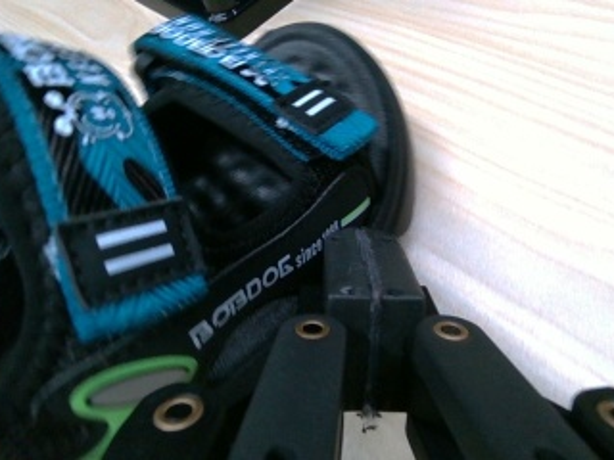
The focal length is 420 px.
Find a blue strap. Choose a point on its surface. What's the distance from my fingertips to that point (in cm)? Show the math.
Where the fingertips would meet: pixel (348, 254), depth ≈ 11.2 cm
Blue strap: pixel (118, 223), depth ≈ 5.8 cm
Forward = object depth − fingertip depth = 5.8 − 11.2 = -5.4 cm
Right of the fingertips ≈ -3.6 cm
Down from the fingertips ≈ -0.7 cm
Distance = √(forward² + right² + down²) = √((-5.4)² + (-3.6)² + (-0.7)²) = 6.5 cm
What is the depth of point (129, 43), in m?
0.213
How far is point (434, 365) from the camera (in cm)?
6.3
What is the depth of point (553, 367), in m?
0.115
